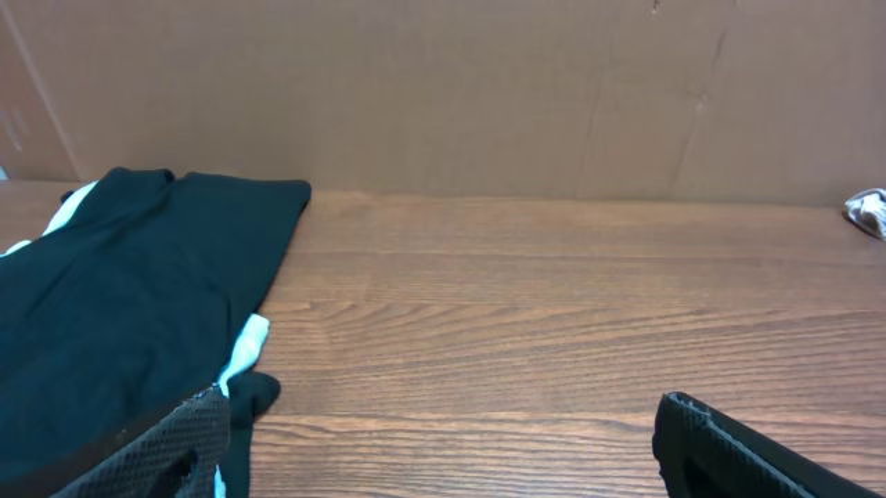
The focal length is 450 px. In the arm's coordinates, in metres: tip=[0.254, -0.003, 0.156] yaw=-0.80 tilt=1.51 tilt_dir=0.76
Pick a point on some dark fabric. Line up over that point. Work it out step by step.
Dark fabric: at (133, 289)
Spot straight below the gripper: below the image
Error right in the image ≈ -0.229 m
Error up in the image ≈ 0.216 m
Image right, in the arm's axes = (cos(yaw), sin(yaw)) = (cos(-0.80), sin(-0.80)) = (0.697, -0.717)
Image up, in the arm's axes = (-sin(yaw), cos(yaw)) = (0.717, 0.697)
Move = error right × image right + error up × image up = -0.229 × (0.697, -0.717) + 0.216 × (0.717, 0.697) = (-0.005, 0.315) m
Target = tip + move = (0.254, -0.003) + (-0.005, 0.315) = (0.249, 0.312) m
Distance to move = √((-0.005)² + 0.315²) = 0.315 m
Already lined up (within 0.02 m)? 0.315 ≥ 0.02, so no
